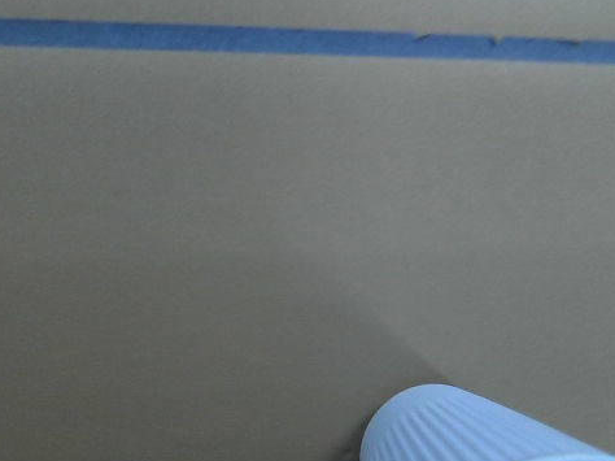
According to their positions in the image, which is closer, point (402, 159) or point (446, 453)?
point (446, 453)

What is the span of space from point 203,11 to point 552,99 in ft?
0.472

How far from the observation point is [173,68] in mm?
235

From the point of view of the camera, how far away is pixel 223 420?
0.759ft

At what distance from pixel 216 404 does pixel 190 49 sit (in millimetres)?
135

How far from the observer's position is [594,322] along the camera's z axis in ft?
0.808

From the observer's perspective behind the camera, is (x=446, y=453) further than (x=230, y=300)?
No

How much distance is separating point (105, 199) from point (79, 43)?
0.058 metres

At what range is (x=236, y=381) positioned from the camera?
232mm

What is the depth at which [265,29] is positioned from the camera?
0.783 ft

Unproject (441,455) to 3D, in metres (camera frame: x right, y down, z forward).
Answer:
(0.044, 0.073, 0.191)

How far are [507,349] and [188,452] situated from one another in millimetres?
134

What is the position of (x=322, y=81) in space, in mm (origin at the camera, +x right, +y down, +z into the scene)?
(6, -58, 240)

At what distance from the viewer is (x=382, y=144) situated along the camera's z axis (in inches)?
9.49

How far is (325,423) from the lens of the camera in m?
0.235

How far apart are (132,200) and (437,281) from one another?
0.402 ft

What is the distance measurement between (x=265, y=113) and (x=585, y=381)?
6.76 inches

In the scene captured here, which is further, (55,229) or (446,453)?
(55,229)

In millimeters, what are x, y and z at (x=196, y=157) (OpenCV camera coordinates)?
(-42, -28, 234)

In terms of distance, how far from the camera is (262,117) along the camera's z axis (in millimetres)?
237

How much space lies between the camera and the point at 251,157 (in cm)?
23.6
